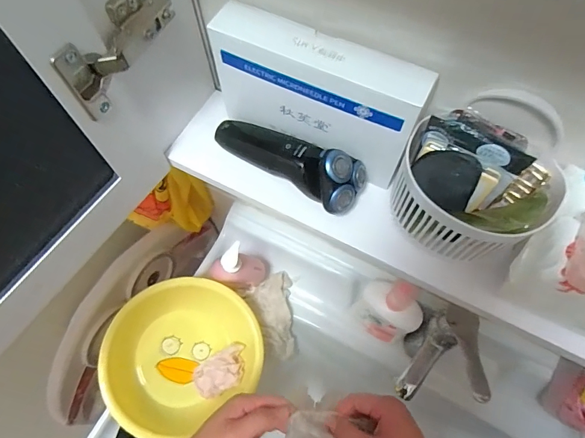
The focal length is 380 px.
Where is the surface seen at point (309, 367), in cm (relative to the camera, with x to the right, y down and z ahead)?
(3.1, 27.7, 71.8)

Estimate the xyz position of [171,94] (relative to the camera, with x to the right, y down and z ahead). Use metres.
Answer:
(-0.117, -0.120, 0.370)

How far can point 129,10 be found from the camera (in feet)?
0.941

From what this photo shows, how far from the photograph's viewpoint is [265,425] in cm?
38.7

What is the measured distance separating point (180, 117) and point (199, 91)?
38 millimetres

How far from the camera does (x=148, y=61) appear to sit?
32.5 centimetres

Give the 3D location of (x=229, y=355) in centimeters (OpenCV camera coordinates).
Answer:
(-10.2, 22.0, 61.6)

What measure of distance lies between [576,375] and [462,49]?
1.512ft

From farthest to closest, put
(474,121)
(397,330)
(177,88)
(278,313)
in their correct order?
(278,313) → (397,330) → (177,88) → (474,121)

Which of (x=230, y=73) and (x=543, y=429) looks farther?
(x=543, y=429)

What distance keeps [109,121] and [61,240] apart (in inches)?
4.37

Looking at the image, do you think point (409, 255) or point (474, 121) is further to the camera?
point (409, 255)

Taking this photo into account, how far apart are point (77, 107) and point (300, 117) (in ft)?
0.589

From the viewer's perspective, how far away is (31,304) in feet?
1.093

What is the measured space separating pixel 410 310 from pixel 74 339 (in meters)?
0.543

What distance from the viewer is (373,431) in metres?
0.404

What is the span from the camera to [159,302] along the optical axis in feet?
1.947

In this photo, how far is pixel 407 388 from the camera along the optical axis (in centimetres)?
51.7

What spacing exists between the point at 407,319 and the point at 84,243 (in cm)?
44.0

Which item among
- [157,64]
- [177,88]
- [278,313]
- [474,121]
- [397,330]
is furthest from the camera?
[278,313]

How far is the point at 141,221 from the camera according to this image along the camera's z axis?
745 mm

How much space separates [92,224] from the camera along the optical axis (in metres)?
0.351

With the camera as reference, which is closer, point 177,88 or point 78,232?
point 78,232
